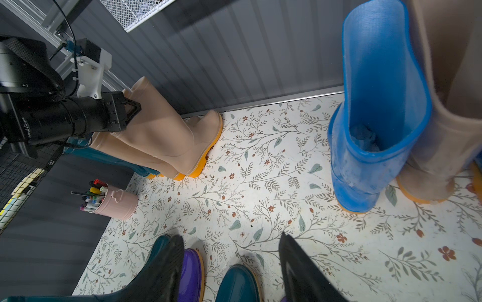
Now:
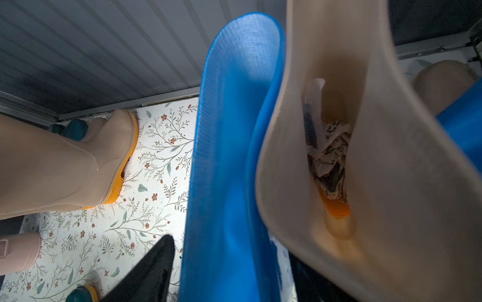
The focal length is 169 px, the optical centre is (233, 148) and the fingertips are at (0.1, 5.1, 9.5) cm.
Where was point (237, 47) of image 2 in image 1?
[357, 22]
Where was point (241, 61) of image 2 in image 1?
[357, 32]
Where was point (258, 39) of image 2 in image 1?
[375, 15]
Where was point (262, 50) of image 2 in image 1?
[376, 22]
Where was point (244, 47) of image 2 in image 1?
[362, 22]
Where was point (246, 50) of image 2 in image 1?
[362, 25]
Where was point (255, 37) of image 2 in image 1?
[373, 14]
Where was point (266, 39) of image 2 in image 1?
[383, 14]
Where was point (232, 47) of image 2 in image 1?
[355, 22]
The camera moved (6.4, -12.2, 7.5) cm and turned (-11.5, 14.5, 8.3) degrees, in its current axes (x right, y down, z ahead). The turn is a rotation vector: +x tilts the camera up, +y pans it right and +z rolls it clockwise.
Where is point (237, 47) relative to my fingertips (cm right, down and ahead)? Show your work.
Match in image 1: (357, 22)
Lens distortion: small, but non-square pixels can throw off triangulation
Depth by eye ~ 10.5 cm
Right of the camera ~ 0.2 cm
Down from the camera ~ -5.8 cm
Offset = (right, down, depth) - fingertips = (0.2, -5.8, 10.5) - (0.1, 5.1, 9.5) = (0.1, -10.9, 1.0) cm
Would the fingertips close on that exact spot? no
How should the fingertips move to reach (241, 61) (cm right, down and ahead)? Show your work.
Match in image 1: (357, 32)
Lens distortion: small, but non-square pixels can throw off triangulation
Depth by eye ~ 10.9 cm
Right of the camera ~ 0.5 cm
Down from the camera ~ -5.2 cm
Offset = (right, down, depth) - fingertips = (0.5, -5.2, 10.9) - (0.1, 5.1, 9.5) = (0.4, -10.3, 1.4) cm
Would the fingertips close on that exact spot? no
